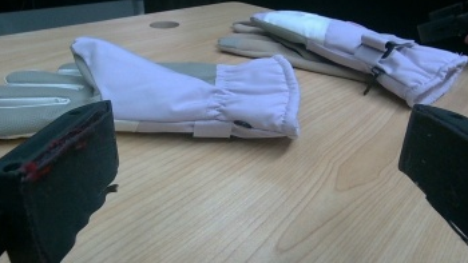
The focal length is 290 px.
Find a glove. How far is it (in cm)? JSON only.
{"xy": [417, 70], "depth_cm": 27.0}
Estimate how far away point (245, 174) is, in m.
0.188
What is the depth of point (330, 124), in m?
0.242
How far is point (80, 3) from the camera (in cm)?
103.3
